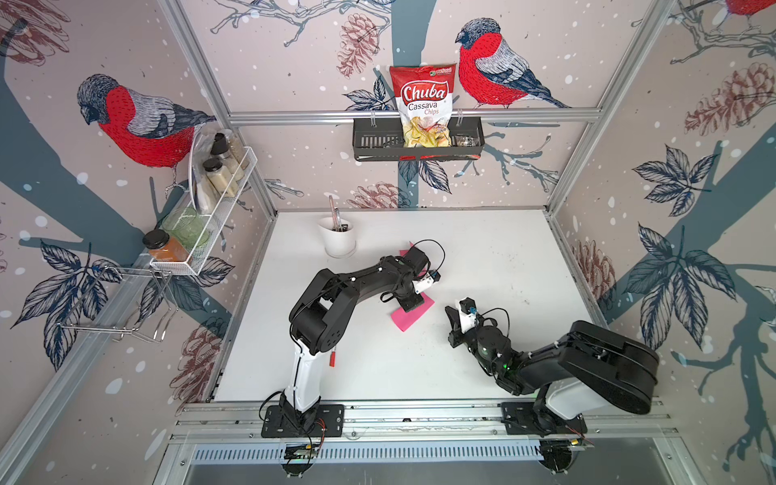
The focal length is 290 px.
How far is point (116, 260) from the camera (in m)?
0.61
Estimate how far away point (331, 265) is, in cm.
107.9
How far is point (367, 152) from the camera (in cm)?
92.8
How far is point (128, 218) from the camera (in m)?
0.63
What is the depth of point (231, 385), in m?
0.83
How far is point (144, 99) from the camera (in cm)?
67.2
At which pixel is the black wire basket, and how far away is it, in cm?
(372, 137), 96.4 cm
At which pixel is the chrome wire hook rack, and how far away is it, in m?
(123, 302), 0.569 m
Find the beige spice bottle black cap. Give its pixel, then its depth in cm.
(214, 168), 76.1 cm
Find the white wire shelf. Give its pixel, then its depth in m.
(219, 163), 0.774 m
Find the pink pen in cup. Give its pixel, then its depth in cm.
(335, 215), 105.8 cm
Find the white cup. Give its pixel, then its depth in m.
(338, 243), 1.015 m
